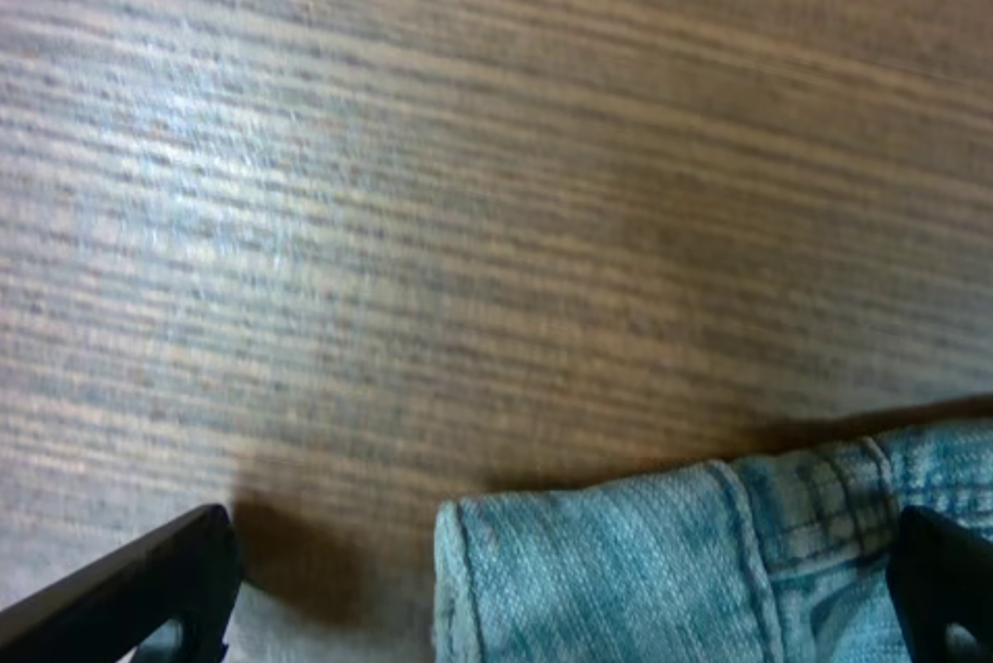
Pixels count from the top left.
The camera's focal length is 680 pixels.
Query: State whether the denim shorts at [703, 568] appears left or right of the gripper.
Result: right
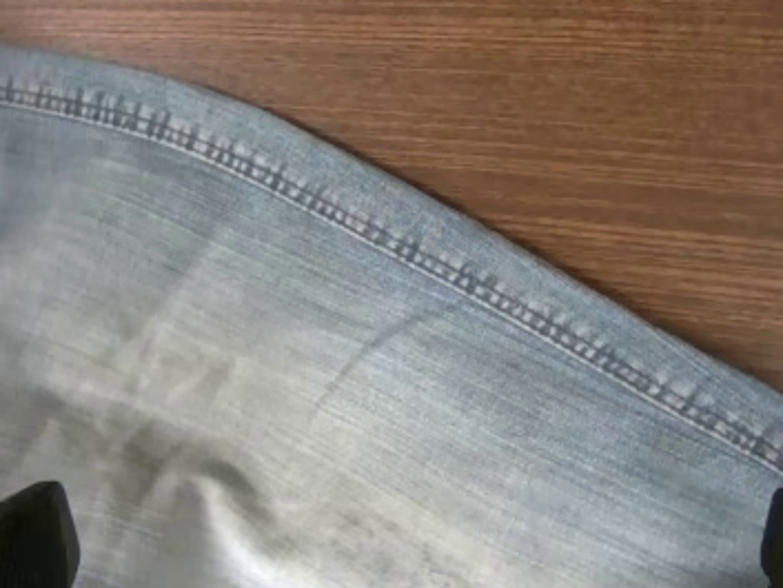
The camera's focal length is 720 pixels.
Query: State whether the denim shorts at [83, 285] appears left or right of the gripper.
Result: left
